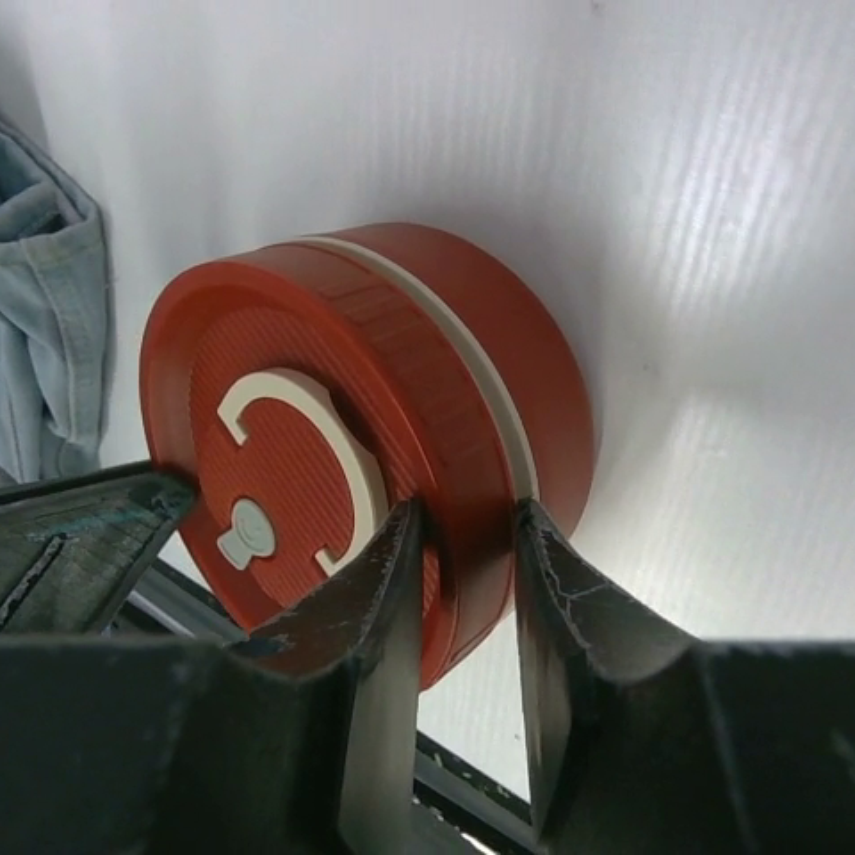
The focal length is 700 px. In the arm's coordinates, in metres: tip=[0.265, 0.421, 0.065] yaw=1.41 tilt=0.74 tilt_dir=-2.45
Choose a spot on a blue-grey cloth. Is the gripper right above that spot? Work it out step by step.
Blue-grey cloth: pixel (6, 236)
Spot straight below the gripper: (470, 508)
Error right in the picture ≈ -0.233 m
Error up in the picture ≈ 0.034 m
Picture right, in the arm's axes = (cos(yaw), sin(yaw)) = (cos(1.41), sin(1.41)) = (0.160, 0.987)
Picture up, in the arm's axes = (-sin(yaw), cos(yaw)) = (-0.987, 0.160)
Move = error right × picture right + error up × picture up = -0.233 × (0.160, 0.987) + 0.034 × (-0.987, 0.160) = (-0.071, -0.225) m
New position = tip + move = (0.265, 0.421) + (-0.071, -0.225) = (0.194, 0.196) m
Length of the move = √((-0.071)² + (-0.225)²) = 0.236 m
Lined up (within 0.02 m)? 0.236 ≥ 0.02, so no
